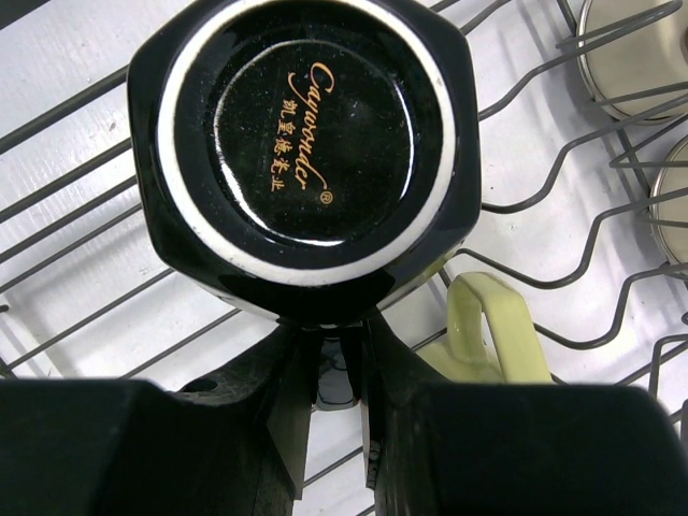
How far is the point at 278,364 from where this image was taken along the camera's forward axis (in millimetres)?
87

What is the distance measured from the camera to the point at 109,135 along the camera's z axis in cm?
19.8

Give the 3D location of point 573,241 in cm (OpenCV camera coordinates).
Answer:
(12.0, -0.8, 22.8)

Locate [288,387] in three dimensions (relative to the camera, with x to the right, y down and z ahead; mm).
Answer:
(-11, 23, 74)

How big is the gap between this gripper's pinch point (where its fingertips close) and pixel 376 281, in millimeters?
78

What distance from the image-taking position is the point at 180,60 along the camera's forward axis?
0.07m

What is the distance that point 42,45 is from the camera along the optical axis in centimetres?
19.1

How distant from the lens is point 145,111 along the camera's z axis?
0.07 metres

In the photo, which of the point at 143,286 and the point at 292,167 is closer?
the point at 292,167

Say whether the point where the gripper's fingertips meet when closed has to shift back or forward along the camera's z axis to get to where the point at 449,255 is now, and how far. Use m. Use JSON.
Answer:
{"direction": "back", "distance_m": 0.070}

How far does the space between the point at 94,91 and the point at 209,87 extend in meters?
0.16

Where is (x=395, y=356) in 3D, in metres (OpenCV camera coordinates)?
(0.009, 0.022, 0.093)

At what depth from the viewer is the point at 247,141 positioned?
7.3cm

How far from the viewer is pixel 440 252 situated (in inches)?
2.89

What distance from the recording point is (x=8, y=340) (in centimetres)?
20.3

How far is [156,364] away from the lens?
0.688 ft

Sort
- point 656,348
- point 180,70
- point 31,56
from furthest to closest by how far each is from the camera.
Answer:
point 656,348
point 31,56
point 180,70

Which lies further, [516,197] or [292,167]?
[516,197]

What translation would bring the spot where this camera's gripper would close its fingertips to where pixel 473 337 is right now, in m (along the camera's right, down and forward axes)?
(0.050, 0.012, 0.008)

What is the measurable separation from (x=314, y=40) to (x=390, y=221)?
3.3 cm

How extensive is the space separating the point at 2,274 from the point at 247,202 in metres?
0.20

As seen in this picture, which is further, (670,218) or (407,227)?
(670,218)

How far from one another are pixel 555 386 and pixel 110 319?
0.722ft

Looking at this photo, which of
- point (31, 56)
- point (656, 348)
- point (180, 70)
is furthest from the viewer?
point (656, 348)

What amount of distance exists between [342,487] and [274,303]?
188mm

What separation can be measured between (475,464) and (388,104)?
0.06 metres

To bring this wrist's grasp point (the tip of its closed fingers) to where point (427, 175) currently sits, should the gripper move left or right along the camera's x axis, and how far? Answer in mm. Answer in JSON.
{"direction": "right", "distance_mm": 18}
